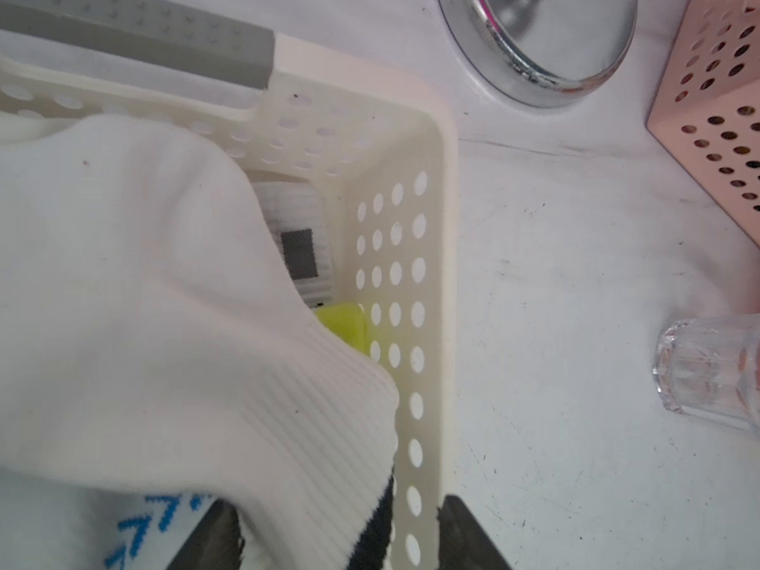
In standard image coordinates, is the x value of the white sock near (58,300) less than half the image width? Yes
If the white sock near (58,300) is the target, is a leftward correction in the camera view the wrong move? No
